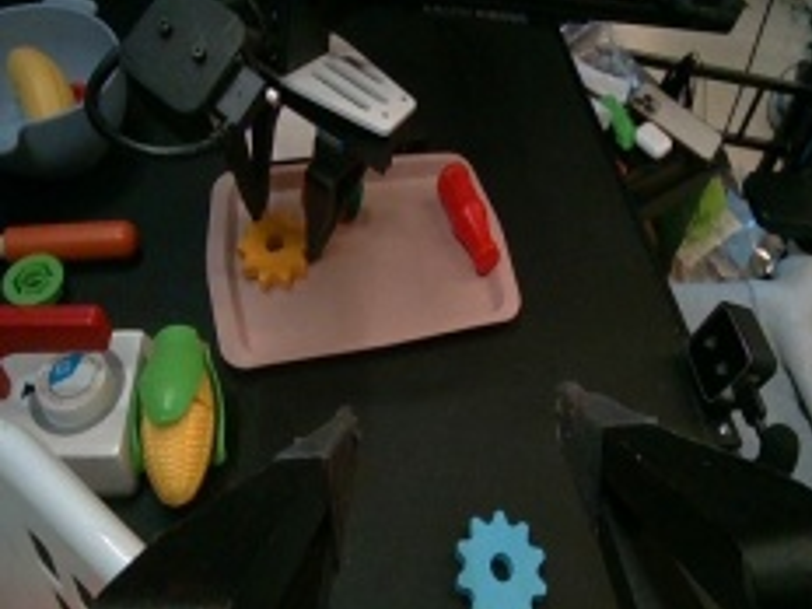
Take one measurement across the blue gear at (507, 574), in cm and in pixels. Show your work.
True span ~ 4.3 cm
Opposite edges: (463, 574), (537, 574)
Span in the image = 537 - 463 = 74 px
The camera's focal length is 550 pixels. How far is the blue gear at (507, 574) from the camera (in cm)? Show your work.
Distance = focal length * true span / span in the image = 550 * 4.3 / 74 = 32.0 cm
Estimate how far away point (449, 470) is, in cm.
35.7
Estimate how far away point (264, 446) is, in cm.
34.6
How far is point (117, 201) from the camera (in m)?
0.43
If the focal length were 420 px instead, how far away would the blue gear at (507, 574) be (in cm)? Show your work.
Distance = focal length * true span / span in the image = 420 * 4.3 / 74 = 24.4 cm
